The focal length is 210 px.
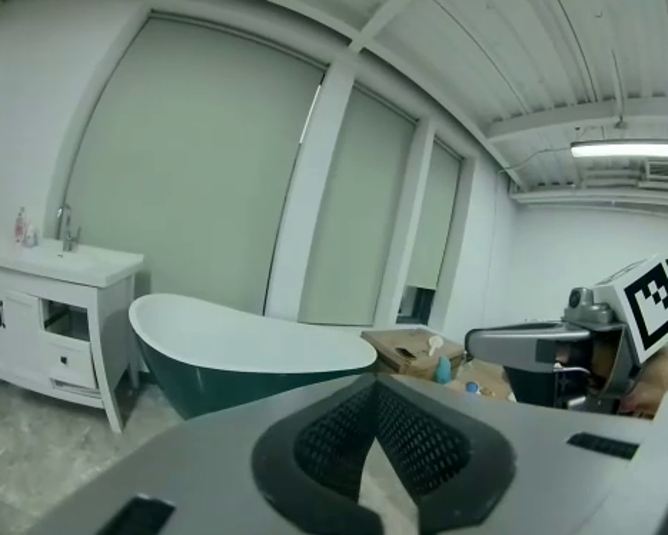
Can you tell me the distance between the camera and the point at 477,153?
6.716 ft

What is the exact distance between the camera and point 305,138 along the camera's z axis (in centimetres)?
142.1

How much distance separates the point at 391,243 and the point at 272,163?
121.5cm

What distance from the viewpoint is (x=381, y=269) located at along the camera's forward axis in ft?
6.455

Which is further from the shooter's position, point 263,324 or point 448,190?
point 448,190

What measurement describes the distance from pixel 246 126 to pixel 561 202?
151.58 inches

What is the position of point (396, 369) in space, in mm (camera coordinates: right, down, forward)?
(346, 592, 1136)

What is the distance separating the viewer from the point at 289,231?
1.447 meters

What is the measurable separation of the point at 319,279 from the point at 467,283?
5.794 feet

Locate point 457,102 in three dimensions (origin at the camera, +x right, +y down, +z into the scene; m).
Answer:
(1.133, -1.631, 1.572)

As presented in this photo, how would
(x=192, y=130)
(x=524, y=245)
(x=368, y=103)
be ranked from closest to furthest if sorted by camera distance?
(x=192, y=130)
(x=368, y=103)
(x=524, y=245)

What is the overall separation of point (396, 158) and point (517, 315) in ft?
9.176

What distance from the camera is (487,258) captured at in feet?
7.823

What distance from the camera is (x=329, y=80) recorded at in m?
1.367

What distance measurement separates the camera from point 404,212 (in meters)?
1.874

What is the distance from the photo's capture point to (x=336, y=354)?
1.272 metres

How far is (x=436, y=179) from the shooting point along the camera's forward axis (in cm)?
210.9

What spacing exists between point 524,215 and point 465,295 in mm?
1809

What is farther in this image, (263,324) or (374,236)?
(374,236)

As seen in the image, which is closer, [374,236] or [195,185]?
[195,185]

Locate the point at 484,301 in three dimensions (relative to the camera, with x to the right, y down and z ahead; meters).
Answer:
(2.024, 0.473, 2.488)

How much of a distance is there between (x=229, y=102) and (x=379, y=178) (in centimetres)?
133.3

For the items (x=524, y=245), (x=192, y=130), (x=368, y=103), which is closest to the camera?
(x=192, y=130)
